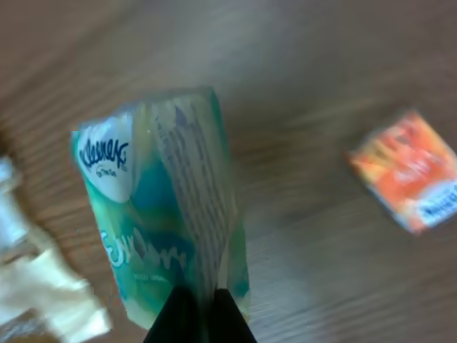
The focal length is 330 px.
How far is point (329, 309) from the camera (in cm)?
28.6
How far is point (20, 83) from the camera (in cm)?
26.1
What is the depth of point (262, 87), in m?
0.243
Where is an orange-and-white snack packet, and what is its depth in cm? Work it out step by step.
Position in the image: (409, 167)
Opposite edges: (381, 131), (448, 217)
Size in pixels = √((448 − 381)² + (217 − 131)²) = 109 px
Actual size ≈ 7.5 cm
Depth = focal length × actual size / size in pixels = 330 × 7.5 / 109 = 22.7 cm
